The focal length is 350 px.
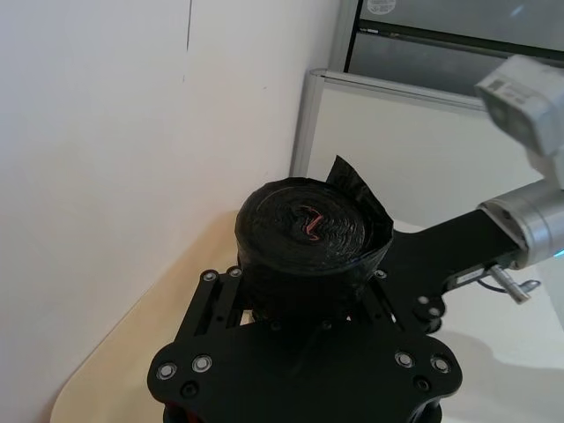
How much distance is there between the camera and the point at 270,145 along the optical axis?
0.67 metres

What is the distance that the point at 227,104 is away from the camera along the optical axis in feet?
1.38

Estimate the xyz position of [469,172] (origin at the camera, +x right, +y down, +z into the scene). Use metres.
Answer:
(0.422, -0.091, 0.773)

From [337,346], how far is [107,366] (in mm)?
262

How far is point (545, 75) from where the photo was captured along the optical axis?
0.18 metres

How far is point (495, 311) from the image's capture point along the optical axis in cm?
53.7

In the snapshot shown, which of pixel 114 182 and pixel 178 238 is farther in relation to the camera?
pixel 178 238

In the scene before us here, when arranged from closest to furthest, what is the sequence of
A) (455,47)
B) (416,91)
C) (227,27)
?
(227,27)
(416,91)
(455,47)

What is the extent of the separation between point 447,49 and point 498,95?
0.94 metres

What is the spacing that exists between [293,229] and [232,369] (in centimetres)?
5.1

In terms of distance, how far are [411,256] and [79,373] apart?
270 mm

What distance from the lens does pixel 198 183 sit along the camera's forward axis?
1.332 ft

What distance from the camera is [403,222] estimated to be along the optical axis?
0.86 metres

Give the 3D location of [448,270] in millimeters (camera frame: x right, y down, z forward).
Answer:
(113, 39, 234)

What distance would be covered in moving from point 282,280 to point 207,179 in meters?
0.33

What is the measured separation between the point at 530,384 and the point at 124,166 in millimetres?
518

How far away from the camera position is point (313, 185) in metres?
0.14

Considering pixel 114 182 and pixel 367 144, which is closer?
pixel 114 182

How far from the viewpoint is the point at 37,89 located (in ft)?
0.59

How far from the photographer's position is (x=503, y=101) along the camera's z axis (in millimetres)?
184

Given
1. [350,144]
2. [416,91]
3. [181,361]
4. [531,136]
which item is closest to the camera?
[181,361]

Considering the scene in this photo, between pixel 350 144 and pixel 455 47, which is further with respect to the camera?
pixel 455 47

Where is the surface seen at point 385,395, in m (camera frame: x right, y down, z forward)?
(0.031, 0.053, 0.101)
